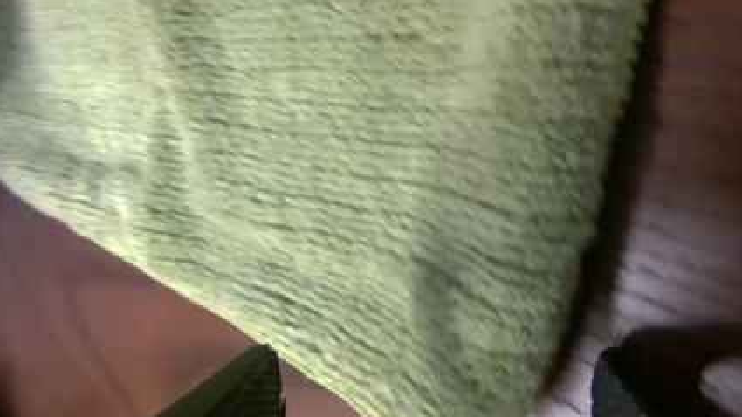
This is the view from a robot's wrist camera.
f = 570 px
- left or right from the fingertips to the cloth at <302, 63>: left
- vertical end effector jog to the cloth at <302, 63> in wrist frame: up: 1.7 inches
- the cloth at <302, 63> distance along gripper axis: 2.1 inches
